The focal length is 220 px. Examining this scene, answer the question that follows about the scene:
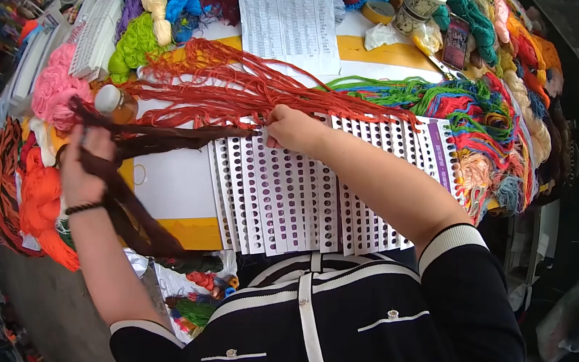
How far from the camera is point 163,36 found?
15.36 inches

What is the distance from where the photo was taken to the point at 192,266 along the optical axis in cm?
90.8

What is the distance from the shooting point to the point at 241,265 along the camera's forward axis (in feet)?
1.645

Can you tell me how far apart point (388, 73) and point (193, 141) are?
1.471ft

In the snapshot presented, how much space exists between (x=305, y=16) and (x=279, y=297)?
54.0 cm

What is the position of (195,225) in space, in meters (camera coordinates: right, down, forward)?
(-0.183, 0.086, 0.405)

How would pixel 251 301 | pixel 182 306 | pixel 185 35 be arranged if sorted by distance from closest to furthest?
pixel 251 301, pixel 185 35, pixel 182 306

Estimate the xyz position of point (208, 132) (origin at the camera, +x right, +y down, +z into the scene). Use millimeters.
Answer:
(-154, -93, 400)

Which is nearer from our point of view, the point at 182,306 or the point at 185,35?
the point at 185,35

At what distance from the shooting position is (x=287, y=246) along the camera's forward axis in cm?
37.3

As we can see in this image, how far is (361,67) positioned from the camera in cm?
43.2

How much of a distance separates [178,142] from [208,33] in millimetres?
283

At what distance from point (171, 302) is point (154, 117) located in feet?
3.455

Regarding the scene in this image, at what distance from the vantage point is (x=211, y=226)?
0.406m

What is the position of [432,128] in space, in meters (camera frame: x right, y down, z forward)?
(0.277, -0.102, 0.362)

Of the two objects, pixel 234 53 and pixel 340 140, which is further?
pixel 234 53

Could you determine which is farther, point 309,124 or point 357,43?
point 357,43

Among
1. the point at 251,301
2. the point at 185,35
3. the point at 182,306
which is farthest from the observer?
the point at 182,306

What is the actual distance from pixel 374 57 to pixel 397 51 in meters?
0.072

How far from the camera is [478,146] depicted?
0.363 meters

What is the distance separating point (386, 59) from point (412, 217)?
0.395 m

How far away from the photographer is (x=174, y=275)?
3.267 feet

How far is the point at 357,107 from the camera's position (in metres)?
0.396
